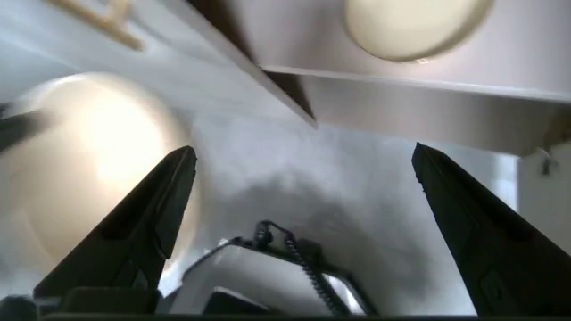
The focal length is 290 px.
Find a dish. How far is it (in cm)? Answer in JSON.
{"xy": [415, 22], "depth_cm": 33.0}
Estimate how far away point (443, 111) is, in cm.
62.3
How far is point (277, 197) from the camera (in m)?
0.858
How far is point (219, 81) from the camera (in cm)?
45.4
